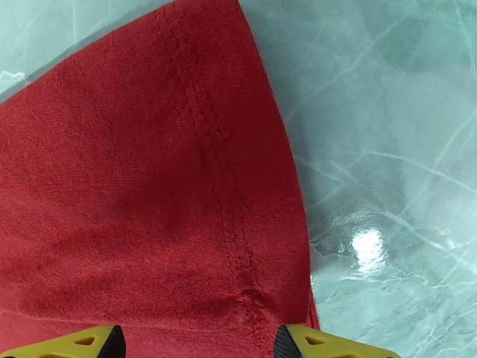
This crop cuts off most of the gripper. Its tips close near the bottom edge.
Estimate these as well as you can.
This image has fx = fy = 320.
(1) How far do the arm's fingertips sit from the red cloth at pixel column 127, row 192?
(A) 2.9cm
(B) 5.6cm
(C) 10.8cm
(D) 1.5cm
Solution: (B)
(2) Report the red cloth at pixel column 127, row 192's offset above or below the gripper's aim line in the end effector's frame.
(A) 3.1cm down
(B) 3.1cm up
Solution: (B)
